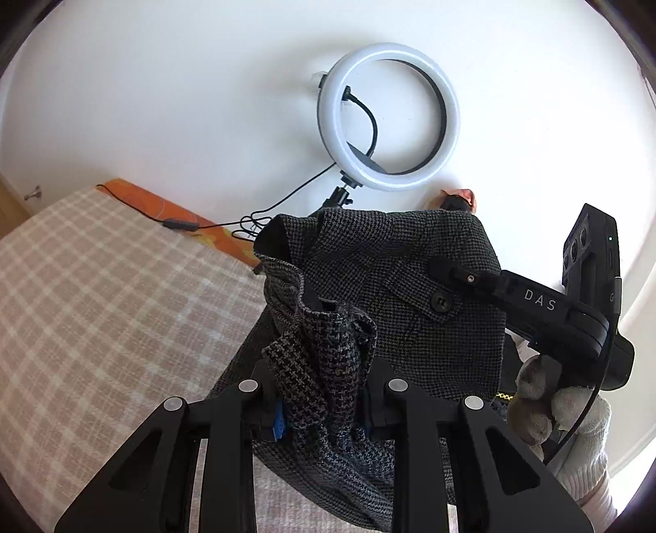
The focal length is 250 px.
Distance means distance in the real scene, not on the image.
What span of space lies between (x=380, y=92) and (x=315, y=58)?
4.69 inches

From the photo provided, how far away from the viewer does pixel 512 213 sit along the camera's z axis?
0.412 metres

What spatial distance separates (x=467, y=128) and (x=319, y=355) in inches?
18.08

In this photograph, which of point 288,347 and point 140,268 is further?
point 140,268

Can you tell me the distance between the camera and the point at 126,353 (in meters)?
0.187

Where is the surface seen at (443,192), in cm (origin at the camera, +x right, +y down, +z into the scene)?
(21.6, -14.3, 40.4)

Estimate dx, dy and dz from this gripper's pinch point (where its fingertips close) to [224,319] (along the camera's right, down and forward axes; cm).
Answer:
(-12.6, 2.6, 16.7)

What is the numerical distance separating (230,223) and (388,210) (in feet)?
0.971

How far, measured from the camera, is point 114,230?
0.287 m

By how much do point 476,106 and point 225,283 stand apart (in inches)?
20.35

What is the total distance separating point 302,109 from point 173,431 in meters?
0.425

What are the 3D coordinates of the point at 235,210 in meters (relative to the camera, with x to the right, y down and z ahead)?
(-0.166, -0.113, 0.440)

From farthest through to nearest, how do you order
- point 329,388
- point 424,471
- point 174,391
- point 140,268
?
point 140,268 → point 174,391 → point 329,388 → point 424,471

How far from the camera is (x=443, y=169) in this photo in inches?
15.12

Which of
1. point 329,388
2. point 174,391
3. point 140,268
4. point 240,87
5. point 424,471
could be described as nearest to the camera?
point 424,471

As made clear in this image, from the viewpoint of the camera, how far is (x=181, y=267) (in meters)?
0.320

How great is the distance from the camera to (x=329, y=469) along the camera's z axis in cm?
8.2

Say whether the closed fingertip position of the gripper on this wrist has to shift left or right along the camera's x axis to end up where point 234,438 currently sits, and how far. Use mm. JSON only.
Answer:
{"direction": "left", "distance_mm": 23}

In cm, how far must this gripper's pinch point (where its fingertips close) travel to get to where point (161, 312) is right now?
22.6

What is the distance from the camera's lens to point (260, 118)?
0.353 m

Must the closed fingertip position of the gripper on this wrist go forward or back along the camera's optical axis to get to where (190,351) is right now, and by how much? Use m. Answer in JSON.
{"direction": "forward", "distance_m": 0.106}

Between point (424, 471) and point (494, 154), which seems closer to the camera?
point (424, 471)

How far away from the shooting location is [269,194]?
42.3 centimetres

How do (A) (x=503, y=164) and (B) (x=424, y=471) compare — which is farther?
(A) (x=503, y=164)

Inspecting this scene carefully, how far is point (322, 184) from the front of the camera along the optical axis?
0.407 metres

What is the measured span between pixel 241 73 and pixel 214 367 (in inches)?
17.34

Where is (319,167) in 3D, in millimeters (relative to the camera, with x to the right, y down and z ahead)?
(-8, -174, 396)
